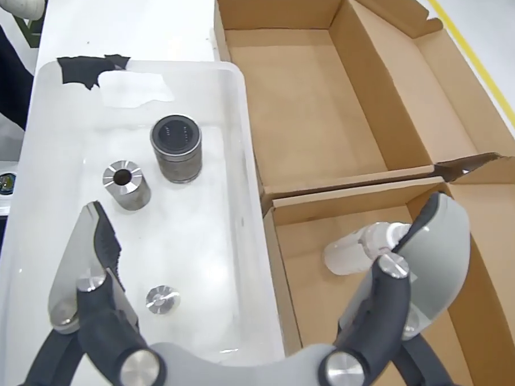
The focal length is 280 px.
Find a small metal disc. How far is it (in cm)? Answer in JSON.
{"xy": [162, 298], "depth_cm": 23.5}
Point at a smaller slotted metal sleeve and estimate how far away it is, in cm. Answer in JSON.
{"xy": [127, 185], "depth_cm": 26.9}
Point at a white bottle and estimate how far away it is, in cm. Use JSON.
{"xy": [352, 251], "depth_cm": 25.6}
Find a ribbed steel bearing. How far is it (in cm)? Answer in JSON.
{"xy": [176, 147], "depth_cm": 27.4}
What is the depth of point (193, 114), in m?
0.347
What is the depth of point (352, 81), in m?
0.430
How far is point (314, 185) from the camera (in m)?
0.282
